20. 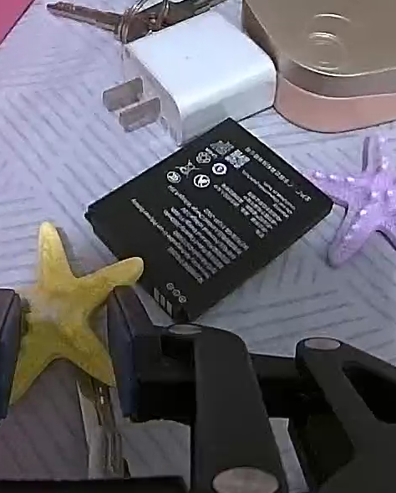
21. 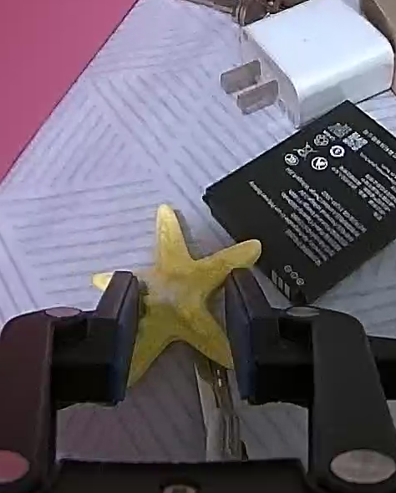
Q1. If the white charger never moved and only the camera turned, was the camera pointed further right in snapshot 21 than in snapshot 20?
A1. No

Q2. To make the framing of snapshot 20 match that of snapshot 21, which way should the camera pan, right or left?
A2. Left

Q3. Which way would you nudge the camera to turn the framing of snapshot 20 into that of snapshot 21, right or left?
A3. Left

